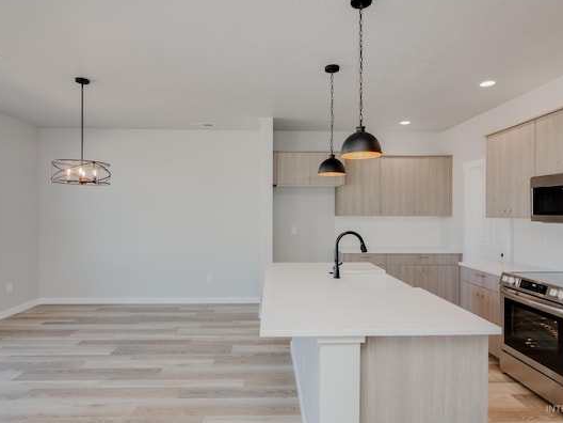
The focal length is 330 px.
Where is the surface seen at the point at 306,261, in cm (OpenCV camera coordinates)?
(40, 78, 521)

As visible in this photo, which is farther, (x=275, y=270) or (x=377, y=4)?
(x=275, y=270)

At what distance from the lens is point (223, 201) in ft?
16.9

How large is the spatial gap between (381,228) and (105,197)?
4290mm

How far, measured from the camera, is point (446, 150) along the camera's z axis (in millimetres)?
5103

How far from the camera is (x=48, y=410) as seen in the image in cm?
238

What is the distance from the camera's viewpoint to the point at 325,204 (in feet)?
17.1

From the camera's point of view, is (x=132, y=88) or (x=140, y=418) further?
(x=132, y=88)

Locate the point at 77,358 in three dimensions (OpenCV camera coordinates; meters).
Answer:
(-1.97, 1.42, 3.21)

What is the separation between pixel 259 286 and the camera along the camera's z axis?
5.10 m

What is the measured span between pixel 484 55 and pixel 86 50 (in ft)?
10.3

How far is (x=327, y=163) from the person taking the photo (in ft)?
11.0

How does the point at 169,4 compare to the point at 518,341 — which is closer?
the point at 169,4

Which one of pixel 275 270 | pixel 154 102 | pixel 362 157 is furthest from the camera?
pixel 154 102

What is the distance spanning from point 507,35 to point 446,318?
81.2 inches

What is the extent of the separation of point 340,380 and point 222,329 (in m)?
2.74

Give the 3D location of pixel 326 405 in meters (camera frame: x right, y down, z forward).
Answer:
(0.21, 0.89, 1.52)

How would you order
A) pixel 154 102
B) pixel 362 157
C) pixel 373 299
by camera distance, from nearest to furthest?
1. pixel 373 299
2. pixel 362 157
3. pixel 154 102

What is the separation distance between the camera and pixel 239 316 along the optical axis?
4487 millimetres

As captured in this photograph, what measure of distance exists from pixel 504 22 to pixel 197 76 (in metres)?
2.42

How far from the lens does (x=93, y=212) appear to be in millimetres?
5078

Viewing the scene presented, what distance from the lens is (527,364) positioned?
2.62 m

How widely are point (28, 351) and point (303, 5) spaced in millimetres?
4019
